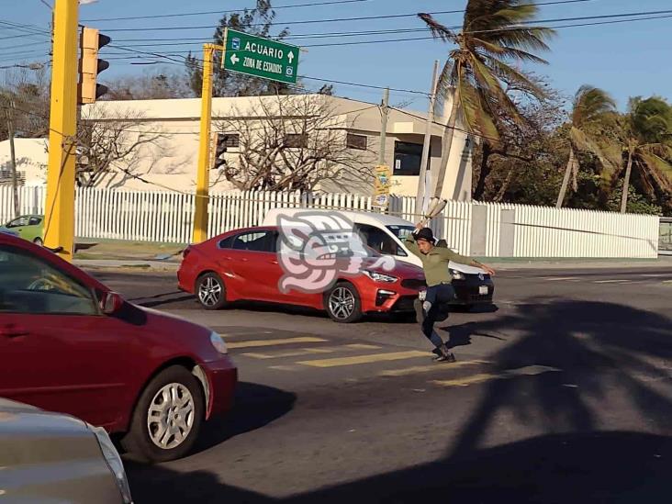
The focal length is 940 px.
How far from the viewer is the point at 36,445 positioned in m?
3.30

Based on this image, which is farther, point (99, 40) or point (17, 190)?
point (17, 190)

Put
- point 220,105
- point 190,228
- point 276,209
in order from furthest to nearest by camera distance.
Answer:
point 220,105, point 190,228, point 276,209

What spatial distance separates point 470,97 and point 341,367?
2644cm

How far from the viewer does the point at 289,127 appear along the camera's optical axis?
129ft

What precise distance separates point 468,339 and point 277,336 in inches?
114

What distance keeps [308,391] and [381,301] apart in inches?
211

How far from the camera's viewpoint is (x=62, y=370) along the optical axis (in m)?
5.93

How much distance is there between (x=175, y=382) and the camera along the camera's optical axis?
667 centimetres

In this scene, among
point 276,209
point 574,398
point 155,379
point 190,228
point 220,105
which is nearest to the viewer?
point 155,379

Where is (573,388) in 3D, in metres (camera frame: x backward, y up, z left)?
(-10.13, -1.48, -2.56)

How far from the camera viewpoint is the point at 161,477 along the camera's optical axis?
20.4 ft

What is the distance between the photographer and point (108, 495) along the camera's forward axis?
339 centimetres

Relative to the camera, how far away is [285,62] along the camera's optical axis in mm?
26281

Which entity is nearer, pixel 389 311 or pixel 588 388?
pixel 588 388

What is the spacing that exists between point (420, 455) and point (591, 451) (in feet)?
4.60

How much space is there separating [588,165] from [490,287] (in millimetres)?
43331

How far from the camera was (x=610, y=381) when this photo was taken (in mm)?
10750

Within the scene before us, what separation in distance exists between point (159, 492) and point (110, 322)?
118cm

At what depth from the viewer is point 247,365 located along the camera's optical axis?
1070 cm

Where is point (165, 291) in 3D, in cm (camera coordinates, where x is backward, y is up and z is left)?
(-1895, -80, 344)

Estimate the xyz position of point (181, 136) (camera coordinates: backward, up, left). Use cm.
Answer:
(-4412, 544, 728)

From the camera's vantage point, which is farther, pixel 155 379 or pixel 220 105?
pixel 220 105
